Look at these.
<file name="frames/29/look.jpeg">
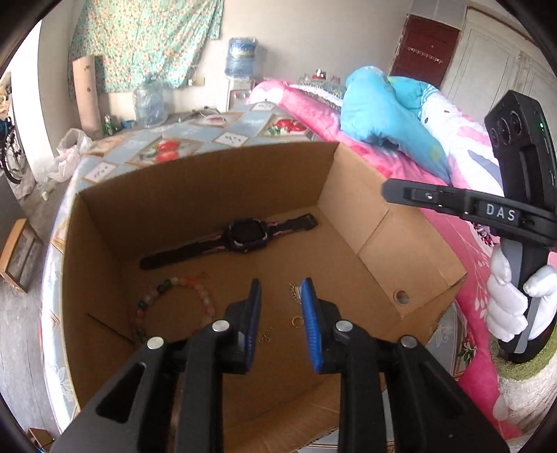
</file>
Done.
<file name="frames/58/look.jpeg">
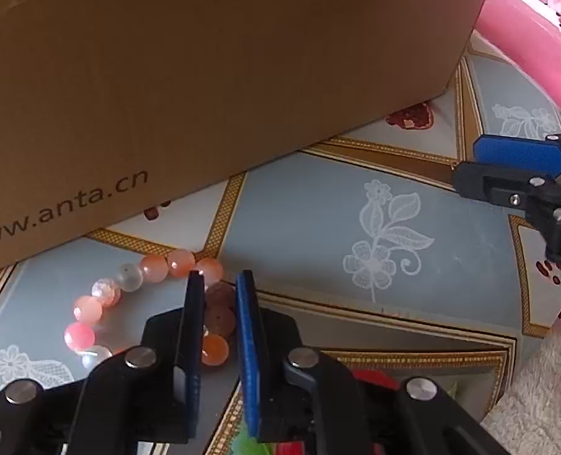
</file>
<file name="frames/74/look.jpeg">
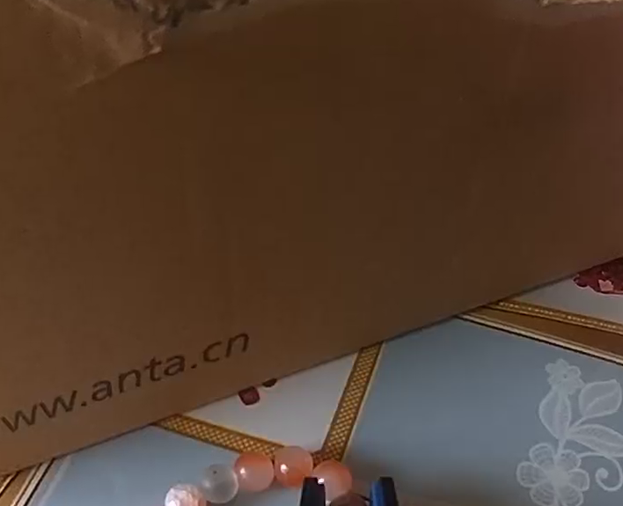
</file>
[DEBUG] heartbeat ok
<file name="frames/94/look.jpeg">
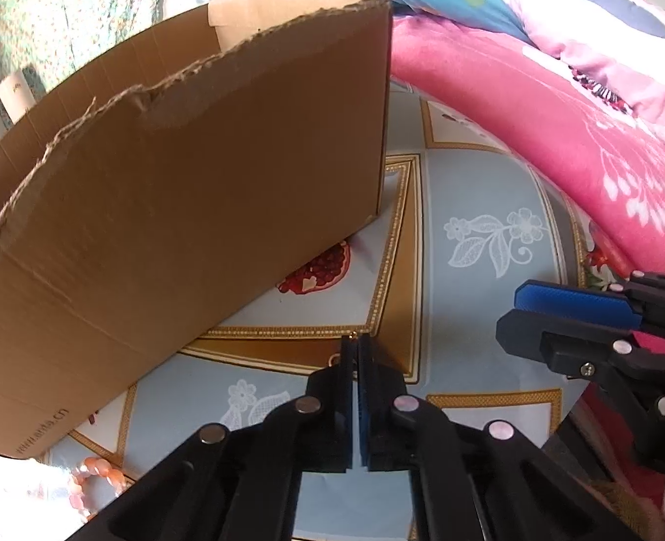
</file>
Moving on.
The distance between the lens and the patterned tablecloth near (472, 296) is 0.132 metres.
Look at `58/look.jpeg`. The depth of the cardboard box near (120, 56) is 0.083 metres.
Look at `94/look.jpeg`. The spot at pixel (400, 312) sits 0.136 metres from the camera.
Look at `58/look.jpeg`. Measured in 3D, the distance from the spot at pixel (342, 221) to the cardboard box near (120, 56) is 0.107 metres.
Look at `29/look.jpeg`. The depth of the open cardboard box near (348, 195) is 0.260 metres.
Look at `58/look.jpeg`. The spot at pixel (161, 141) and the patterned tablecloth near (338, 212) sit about 0.079 metres from each other.
